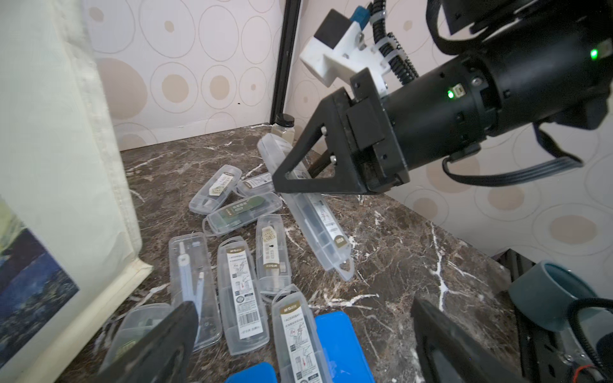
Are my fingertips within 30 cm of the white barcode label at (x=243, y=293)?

Yes

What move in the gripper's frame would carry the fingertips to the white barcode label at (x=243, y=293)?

Left by 7.1 cm; down by 12.7 cm; forward by 11.3 cm

